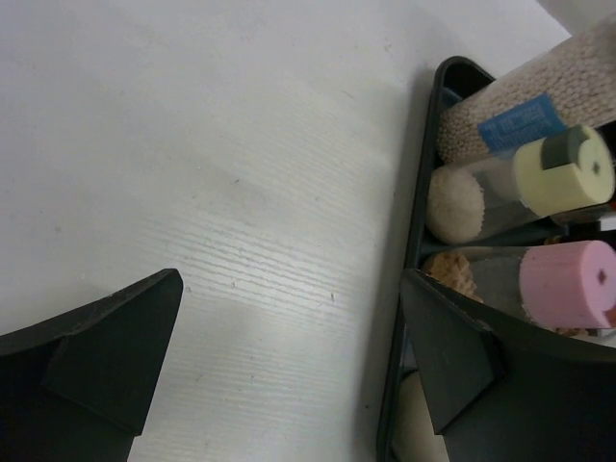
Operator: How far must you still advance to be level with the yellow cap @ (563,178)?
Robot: 2.9 inches.
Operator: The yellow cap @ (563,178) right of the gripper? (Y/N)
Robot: Y.
